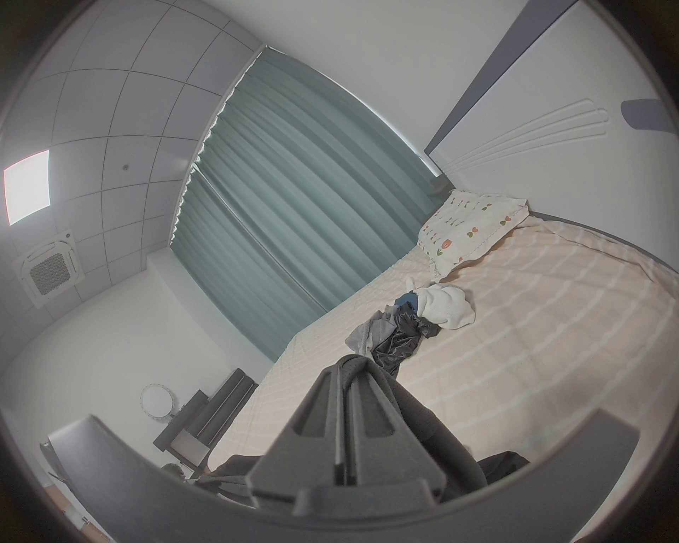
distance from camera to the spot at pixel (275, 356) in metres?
Roughly 2.78 meters

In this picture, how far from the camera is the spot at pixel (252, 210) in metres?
Roughly 1.85 meters

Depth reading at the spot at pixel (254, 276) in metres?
Roughly 2.20 meters

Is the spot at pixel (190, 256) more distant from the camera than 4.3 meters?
No

